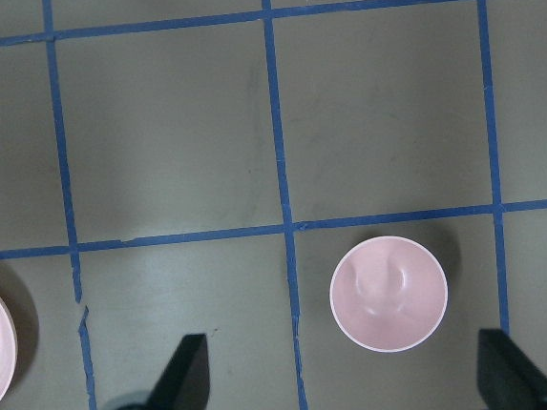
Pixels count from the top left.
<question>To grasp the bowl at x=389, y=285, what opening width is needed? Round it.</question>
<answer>0.12 m</answer>
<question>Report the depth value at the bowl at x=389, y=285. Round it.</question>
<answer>0.50 m</answer>
